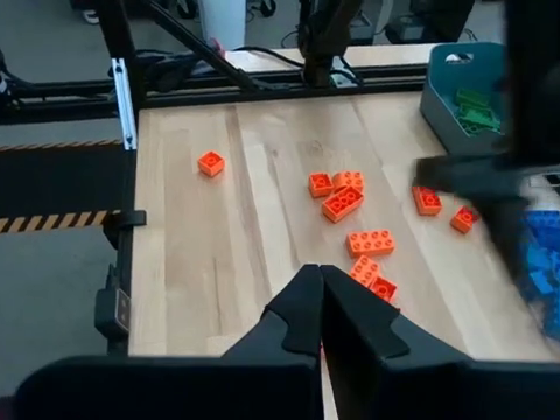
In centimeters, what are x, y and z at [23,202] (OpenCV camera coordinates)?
(-107.5, -3.2, 159.9)

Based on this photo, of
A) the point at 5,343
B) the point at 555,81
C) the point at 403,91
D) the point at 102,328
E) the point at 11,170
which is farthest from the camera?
the point at 11,170

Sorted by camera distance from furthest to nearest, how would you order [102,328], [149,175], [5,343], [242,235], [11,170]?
[11,170], [5,343], [149,175], [242,235], [102,328]

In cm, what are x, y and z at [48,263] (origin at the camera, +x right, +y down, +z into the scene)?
(-88.2, 20.2, 144.8)

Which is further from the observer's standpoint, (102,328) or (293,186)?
(293,186)

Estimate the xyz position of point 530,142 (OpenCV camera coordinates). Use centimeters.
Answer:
(16.0, -4.3, 23.7)

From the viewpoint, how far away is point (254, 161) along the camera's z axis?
2.158 ft

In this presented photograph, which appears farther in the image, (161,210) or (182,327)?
(161,210)

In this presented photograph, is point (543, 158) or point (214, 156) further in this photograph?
point (214, 156)

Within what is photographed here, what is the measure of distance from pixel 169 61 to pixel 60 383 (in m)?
0.80

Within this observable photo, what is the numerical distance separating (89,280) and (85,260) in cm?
8.8

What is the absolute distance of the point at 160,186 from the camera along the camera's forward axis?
613mm

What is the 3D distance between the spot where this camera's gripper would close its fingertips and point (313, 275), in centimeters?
1.5

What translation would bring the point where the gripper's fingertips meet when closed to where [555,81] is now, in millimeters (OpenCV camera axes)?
(153, -97, 114)

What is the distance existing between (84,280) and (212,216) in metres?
1.07

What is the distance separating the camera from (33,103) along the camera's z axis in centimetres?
69.9

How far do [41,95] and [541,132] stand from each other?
798 millimetres

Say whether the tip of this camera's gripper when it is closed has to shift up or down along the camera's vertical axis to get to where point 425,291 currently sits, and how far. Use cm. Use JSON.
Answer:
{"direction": "down", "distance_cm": 9.5}

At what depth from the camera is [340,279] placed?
93 mm

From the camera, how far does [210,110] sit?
73.4cm

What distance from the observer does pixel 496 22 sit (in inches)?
109.37

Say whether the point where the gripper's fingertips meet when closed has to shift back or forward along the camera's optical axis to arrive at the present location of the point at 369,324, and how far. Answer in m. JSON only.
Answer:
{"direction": "back", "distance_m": 0.040}

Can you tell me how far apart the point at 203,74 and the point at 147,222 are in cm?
35.7

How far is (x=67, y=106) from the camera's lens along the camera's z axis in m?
0.69

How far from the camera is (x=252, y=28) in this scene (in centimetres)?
251.2

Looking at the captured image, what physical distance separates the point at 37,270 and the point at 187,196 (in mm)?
1148

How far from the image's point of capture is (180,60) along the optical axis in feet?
2.49
